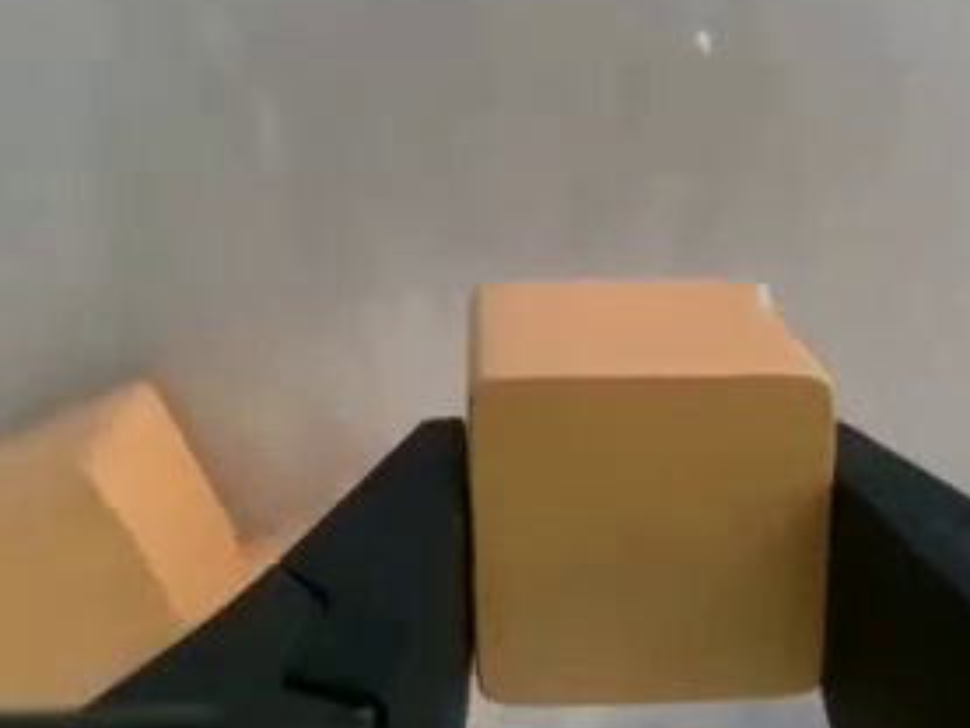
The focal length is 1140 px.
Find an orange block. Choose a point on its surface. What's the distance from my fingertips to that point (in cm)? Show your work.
Where the fingertips would meet: pixel (665, 481), depth ≈ 10.9 cm
Orange block: pixel (649, 390), depth ≈ 8.5 cm
Ahead = object depth - fingertip depth = 8.5 - 10.9 = -2.4 cm
Right of the fingertips ≈ -0.3 cm
Down from the fingertips ≈ -1.1 cm
Straight-line distance = sqrt(ahead^2 + right^2 + down^2) = sqrt((-2.4)^2 + (-0.3)^2 + (-1.1)^2) = 2.7 cm
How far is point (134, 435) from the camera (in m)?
0.15
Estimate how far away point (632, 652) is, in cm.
9.0
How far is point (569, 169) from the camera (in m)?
0.17
